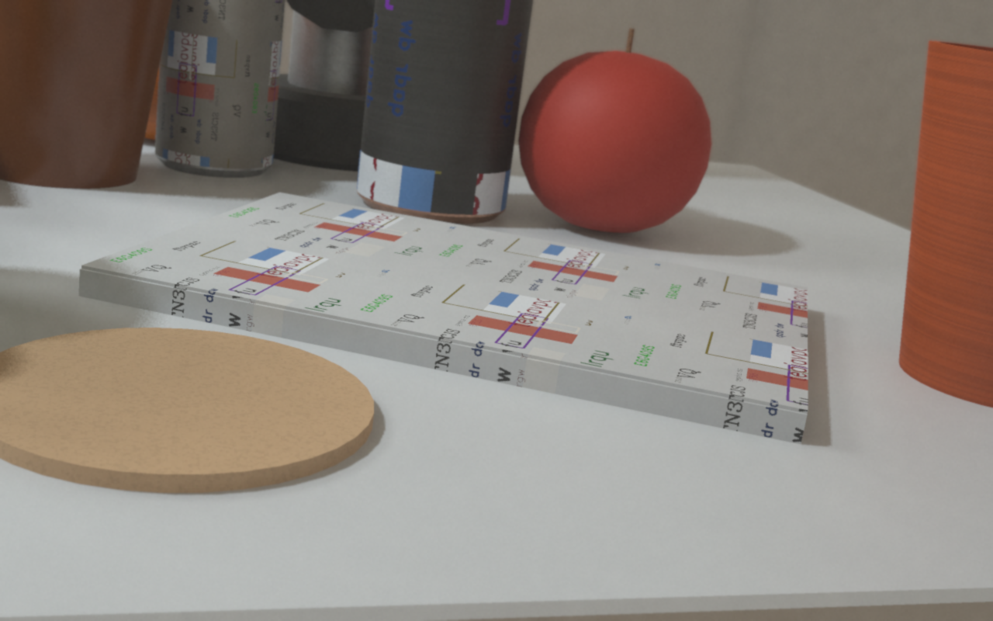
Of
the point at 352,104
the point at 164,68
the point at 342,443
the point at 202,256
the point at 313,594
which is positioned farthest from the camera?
the point at 352,104

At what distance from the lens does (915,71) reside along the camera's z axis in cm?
387.0

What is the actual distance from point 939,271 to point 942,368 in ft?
0.098

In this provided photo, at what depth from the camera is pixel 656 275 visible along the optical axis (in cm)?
43.4

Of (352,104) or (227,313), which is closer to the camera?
(227,313)

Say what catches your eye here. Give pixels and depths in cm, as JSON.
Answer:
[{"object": "book", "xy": [485, 308], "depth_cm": 36.5}]

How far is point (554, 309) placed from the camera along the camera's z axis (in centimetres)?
37.4

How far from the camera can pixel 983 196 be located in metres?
0.350

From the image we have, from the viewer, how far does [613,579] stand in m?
0.232

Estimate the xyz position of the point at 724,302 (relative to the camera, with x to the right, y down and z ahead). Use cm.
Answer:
(7.6, -0.3, 40.9)

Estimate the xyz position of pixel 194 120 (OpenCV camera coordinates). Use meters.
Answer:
(-0.132, -0.083, 0.534)

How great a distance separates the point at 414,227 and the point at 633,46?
11.915 feet

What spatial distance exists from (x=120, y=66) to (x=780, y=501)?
32.3 cm

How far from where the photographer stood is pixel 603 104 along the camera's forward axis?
496mm

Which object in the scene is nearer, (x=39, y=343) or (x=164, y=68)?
(x=39, y=343)

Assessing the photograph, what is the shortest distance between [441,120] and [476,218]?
0.149ft

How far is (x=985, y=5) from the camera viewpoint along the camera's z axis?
3.680 m

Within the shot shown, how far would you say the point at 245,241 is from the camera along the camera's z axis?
0.405 meters
